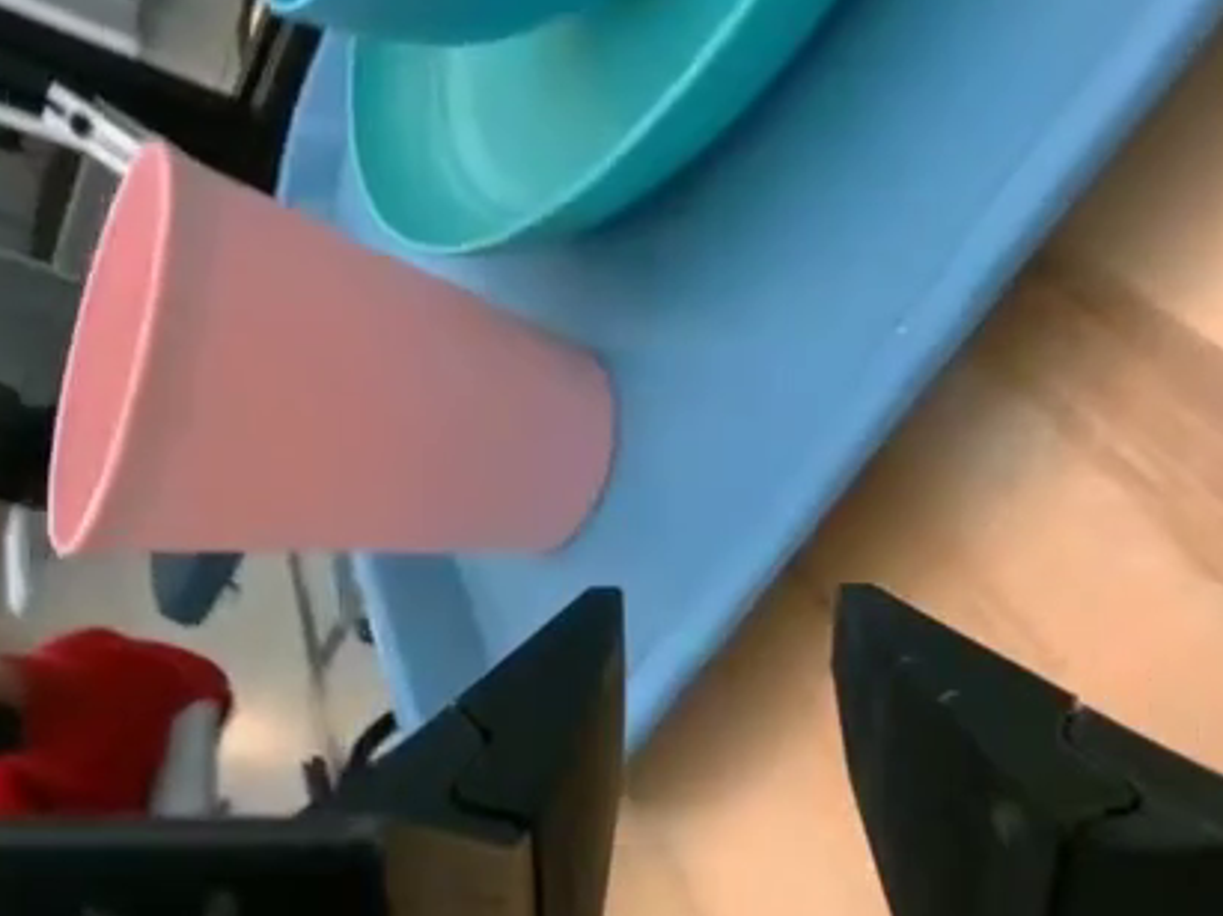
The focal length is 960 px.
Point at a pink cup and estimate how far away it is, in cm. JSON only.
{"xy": [313, 405], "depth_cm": 17.7}
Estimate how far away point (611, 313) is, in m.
0.241
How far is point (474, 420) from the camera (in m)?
0.204
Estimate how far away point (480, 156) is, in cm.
29.2
